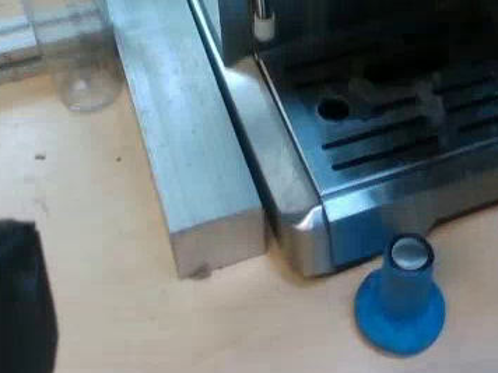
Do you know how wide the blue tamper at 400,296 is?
4.8cm
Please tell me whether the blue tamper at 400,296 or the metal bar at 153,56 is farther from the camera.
the metal bar
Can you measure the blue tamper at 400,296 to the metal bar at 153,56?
21.9cm
